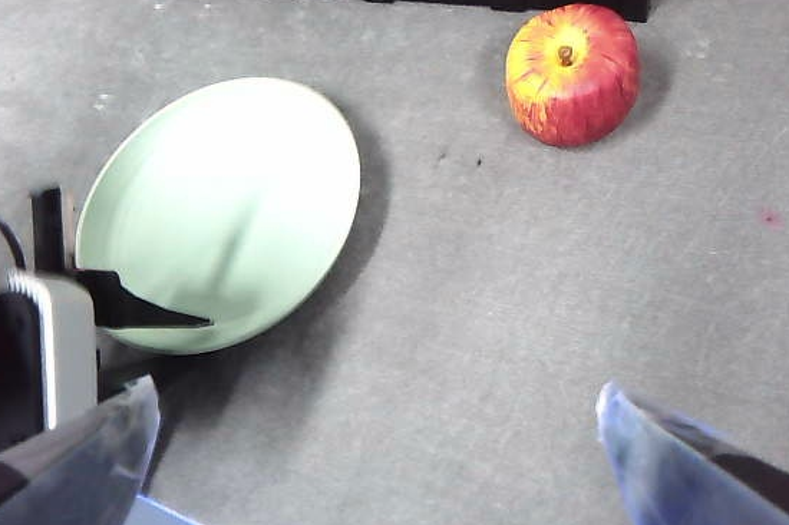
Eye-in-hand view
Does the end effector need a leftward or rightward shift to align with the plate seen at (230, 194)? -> For the plate seen at (230, 194), it's left.
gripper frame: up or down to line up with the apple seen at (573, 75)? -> Move the gripper up.
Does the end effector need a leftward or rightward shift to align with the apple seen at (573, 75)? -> For the apple seen at (573, 75), it's right.
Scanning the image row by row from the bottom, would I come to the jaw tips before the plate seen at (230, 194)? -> Yes.
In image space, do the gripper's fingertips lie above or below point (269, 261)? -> The gripper's fingertips appear below point (269, 261) in the photo.
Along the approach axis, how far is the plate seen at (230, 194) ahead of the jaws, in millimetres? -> 320 millimetres forward.
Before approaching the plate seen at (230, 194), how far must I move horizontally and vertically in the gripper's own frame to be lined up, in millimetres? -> It's 104 millimetres left and 35 millimetres down in the gripper's frame.
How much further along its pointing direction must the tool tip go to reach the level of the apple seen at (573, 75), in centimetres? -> 23.2 centimetres forward.
